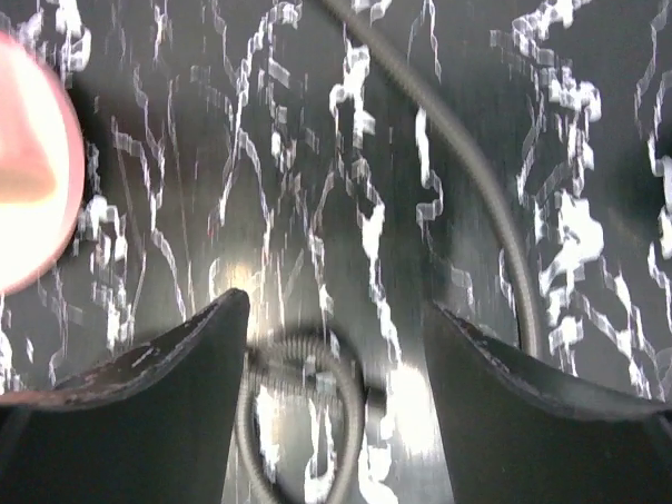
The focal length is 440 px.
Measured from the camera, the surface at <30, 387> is 32.0 cm away.
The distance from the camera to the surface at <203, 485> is 10.0 cm.
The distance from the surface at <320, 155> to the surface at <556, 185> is 14.6 cm.
